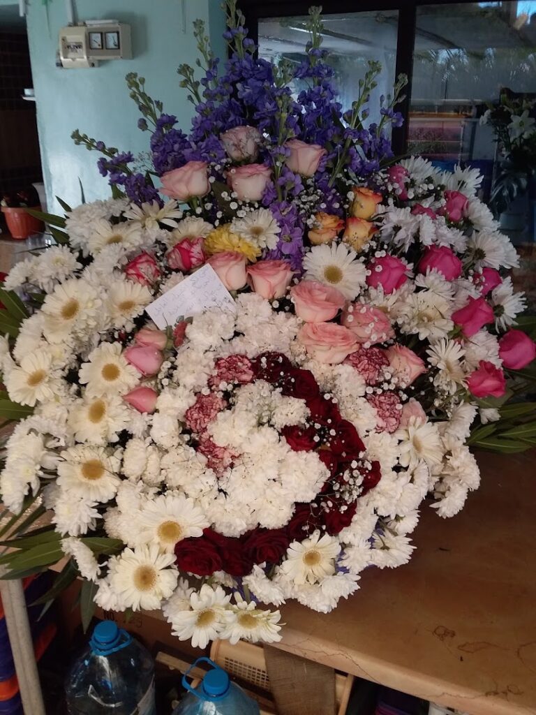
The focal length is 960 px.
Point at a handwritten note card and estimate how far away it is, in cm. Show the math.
Location: (190, 298)
Opposite edges: (149, 315), (224, 285)
Size in the image = √((224 - 149)² + (315 - 285)²) = 81 px
Physical size ≈ 10.3 cm
Distance from the camera = focal length × physical size / size in the image = 960 × 10.3 / 81 = 122.1 cm
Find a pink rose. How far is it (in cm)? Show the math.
Location: (327, 341)
Opposite edges: (298, 334), (355, 348)
Size in the image = √((355 - 298)² + (348 - 334)²) = 59 px
Physical size ≈ 7.3 cm
Distance from the camera = focal length × physical size / size in the image = 960 × 7.3 / 59 = 118.8 cm
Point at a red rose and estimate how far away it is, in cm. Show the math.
Location: (266, 544)
Opposite edges: (244, 548), (289, 541)
Size in the image = √((289 - 244)² + (548 - 541)²) = 46 px
Physical size ≈ 5.4 cm
Distance from the camera = focal length × physical size / size in the image = 960 × 5.4 / 46 = 112.7 cm
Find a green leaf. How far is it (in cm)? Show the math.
Location: (87, 602)
Opposite edges: (85, 632), (88, 581)
Size in the image = √((88 - 85)² + (632 - 581)²) = 51 px
Physical size ≈ 6.4 cm
Distance from the camera = focal length × physical size / size in the image = 960 × 6.4 / 51 = 120.5 cm
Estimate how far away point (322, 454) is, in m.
1.15
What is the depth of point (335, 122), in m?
1.34
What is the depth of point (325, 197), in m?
1.29
